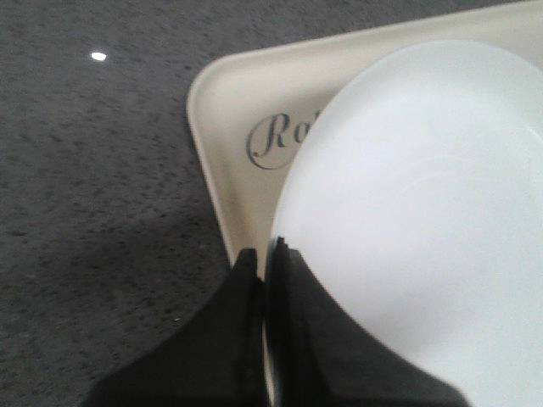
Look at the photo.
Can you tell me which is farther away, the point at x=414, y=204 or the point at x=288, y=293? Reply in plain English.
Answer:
Farther: the point at x=414, y=204
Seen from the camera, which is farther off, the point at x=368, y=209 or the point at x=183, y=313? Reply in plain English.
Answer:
The point at x=183, y=313 lies farther out.
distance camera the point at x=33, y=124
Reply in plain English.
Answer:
I'd estimate 21.7 cm.
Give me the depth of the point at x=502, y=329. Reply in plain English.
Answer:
17.9 cm from the camera.
